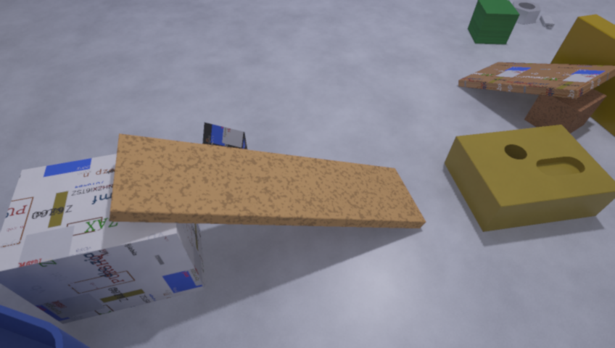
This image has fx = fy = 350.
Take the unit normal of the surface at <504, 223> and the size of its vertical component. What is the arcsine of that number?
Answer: 0°
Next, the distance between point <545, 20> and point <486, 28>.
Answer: 5.3in
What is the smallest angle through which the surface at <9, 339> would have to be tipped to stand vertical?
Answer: 90°
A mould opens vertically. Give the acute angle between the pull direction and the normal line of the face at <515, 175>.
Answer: 0°
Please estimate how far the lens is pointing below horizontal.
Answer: 49°
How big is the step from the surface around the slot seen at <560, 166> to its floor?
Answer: 0.3in
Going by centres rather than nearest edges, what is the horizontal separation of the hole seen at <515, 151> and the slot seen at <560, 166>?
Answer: 1.5in
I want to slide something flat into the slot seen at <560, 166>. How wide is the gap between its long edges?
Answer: 0.8in
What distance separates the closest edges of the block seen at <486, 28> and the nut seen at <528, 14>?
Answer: 1.8in
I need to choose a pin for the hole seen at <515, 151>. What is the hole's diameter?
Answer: 0.8in
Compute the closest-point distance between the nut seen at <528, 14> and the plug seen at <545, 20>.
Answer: 0.4in
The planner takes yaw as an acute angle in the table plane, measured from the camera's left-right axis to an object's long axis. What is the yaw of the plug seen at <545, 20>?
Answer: 79°
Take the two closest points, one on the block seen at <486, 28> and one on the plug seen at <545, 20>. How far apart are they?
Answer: 3.1in
